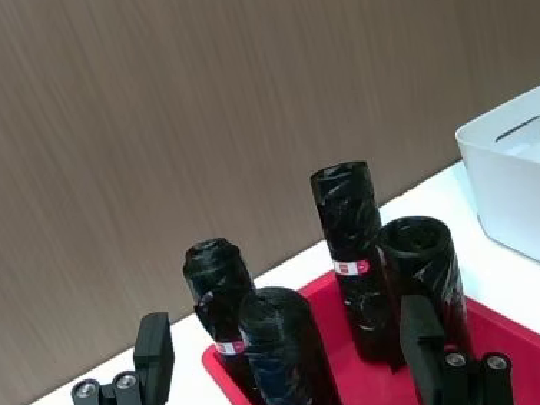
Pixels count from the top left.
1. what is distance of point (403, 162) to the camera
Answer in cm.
70.7 centimetres.
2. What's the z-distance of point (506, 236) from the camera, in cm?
55.6 centimetres.
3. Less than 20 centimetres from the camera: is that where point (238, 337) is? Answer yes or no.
No.
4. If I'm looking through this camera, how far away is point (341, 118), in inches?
25.4 inches.
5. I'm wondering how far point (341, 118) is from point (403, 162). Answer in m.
0.114 metres.
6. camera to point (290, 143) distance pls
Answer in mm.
624 millimetres.
